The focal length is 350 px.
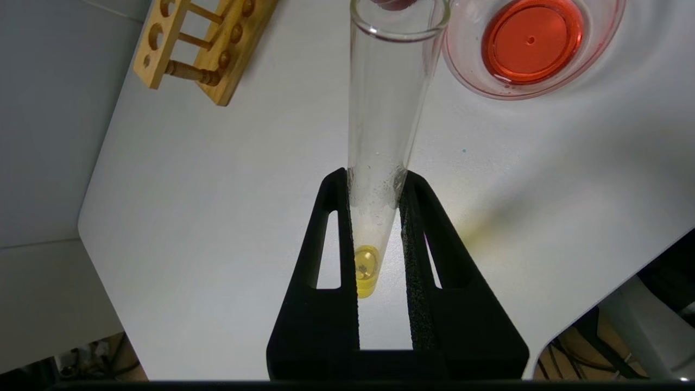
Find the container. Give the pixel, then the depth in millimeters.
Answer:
[529, 40], 223 millimeters

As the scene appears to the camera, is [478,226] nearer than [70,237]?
Yes

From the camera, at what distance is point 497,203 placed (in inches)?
9.28

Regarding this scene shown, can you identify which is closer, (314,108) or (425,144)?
(425,144)

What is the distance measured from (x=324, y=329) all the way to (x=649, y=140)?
21.7cm

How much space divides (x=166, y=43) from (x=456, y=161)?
0.26 metres

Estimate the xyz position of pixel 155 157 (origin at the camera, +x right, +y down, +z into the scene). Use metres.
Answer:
(-0.255, -0.047, 0.471)

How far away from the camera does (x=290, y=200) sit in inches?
13.32

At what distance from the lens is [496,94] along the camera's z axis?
0.23m

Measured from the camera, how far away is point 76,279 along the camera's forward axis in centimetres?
70.8

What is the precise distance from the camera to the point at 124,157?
519 mm

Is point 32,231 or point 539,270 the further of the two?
point 32,231

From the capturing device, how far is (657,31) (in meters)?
0.19

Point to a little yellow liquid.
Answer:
(367, 271)

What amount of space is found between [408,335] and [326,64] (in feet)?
0.78

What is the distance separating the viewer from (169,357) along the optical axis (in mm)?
465

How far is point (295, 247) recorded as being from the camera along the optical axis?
0.34m

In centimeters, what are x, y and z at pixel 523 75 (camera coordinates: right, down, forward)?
(11.6, -7.6, 22.5)

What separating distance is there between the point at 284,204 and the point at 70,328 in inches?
30.94
